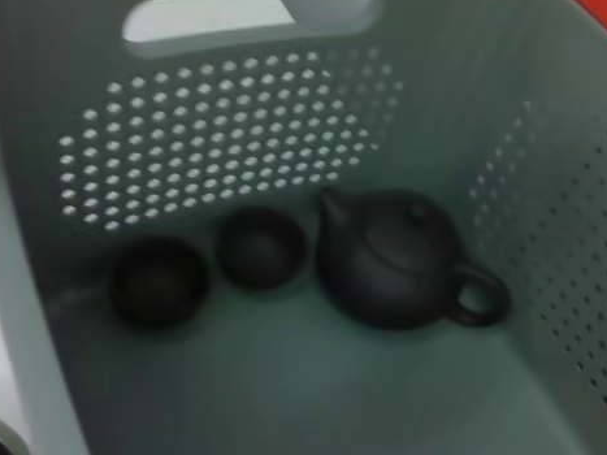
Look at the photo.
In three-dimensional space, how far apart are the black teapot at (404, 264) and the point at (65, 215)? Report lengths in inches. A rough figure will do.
They're about 6in apart.
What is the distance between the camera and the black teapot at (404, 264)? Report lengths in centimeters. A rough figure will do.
About 39cm.
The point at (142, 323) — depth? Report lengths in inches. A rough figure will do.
Maybe 15in.
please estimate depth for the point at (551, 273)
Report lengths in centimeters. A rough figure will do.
Close to 39cm.
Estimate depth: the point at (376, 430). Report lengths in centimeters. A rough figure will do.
38cm from the camera.
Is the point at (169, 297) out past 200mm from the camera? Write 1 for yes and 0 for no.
1
